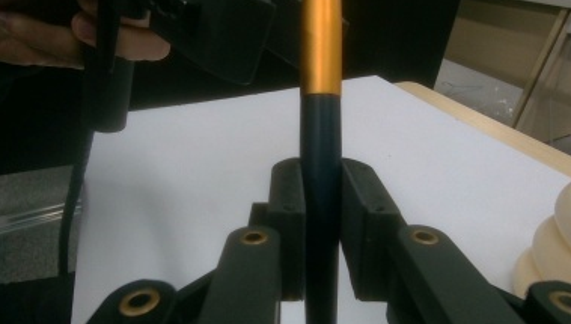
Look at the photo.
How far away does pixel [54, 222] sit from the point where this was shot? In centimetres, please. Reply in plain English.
From where the picture was taken, pixel [54, 222] is about 121.8 cm away.
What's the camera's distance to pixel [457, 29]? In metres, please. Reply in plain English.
The range from the camera to pixel [457, 29] is 1.736 m.
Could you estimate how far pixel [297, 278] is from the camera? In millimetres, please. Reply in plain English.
Looking through the camera, pixel [297, 278] is about 75 mm away.
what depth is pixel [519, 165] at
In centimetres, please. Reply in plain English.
Pixel [519, 165] appears at a camera distance of 39.0 cm.
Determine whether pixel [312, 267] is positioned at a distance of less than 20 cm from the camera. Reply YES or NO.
YES
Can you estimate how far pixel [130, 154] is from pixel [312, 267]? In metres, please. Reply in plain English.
Going straight from pixel [312, 267] to pixel [130, 154] covers 0.350 m.
